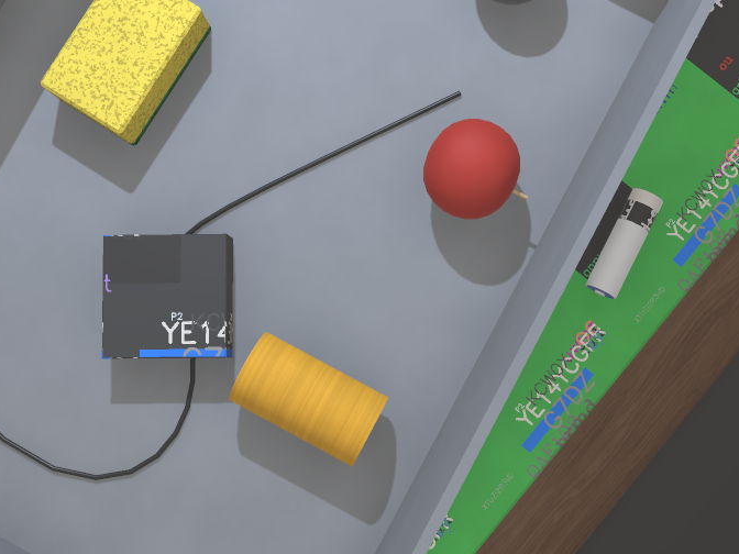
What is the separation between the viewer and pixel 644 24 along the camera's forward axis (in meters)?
0.693

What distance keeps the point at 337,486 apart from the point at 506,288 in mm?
168

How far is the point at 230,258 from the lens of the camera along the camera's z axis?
0.674 metres

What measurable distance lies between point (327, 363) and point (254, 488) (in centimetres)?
9.3

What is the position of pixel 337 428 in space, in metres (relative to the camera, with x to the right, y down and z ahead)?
(-0.019, 0.091, 0.631)

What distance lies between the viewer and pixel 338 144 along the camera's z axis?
0.692 metres

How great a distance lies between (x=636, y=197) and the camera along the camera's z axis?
66.9 cm

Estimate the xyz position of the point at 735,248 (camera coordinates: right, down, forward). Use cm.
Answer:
(49.9, -3.8, 143.4)

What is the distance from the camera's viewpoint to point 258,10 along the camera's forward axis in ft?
2.300

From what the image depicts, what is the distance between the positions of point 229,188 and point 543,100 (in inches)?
8.45

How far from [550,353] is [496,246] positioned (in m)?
0.077

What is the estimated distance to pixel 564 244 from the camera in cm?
50.8

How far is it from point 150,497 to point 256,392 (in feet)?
0.364

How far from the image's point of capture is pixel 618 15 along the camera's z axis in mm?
694

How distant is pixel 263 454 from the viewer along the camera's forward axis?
26.70 inches

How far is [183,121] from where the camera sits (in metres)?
0.697

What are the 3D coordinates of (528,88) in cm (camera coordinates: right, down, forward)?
(10.5, -12.4, 69.2)

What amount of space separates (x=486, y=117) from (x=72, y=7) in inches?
11.26
